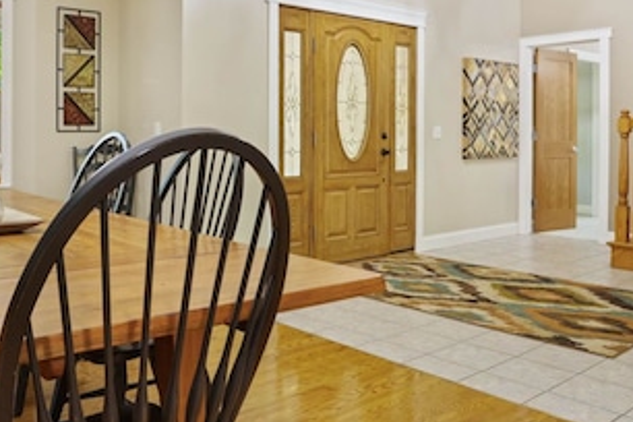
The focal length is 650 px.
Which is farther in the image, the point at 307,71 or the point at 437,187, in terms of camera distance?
the point at 437,187

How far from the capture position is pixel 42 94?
420 cm

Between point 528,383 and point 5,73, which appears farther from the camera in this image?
point 5,73

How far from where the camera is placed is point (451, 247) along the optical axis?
246 inches

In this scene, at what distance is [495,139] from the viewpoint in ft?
22.2

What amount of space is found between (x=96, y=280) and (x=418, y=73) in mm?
4957

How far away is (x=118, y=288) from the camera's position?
1277 millimetres

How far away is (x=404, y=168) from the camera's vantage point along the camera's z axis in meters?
5.88

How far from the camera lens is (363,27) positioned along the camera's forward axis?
211 inches

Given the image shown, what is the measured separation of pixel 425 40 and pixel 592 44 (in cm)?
227

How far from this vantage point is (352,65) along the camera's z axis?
533 centimetres

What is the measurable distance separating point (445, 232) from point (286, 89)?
7.56ft

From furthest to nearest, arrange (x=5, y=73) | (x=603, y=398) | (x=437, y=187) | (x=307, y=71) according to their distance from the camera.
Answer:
(x=437, y=187)
(x=307, y=71)
(x=5, y=73)
(x=603, y=398)

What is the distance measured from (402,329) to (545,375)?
0.82 meters

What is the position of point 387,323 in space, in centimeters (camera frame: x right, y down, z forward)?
(38, 61, 381)

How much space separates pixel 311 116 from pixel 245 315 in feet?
12.3

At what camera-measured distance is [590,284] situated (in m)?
4.91

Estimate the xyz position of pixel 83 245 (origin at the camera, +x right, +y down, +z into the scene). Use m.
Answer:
(-0.63, 0.09, 1.73)

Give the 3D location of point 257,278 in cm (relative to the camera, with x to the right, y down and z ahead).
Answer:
(-13, 14, 144)

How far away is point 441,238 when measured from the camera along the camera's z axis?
6.23 m

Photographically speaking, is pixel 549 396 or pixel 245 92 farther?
pixel 245 92

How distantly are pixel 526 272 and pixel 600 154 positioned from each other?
204cm

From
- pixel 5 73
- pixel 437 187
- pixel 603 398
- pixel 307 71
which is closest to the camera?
pixel 603 398
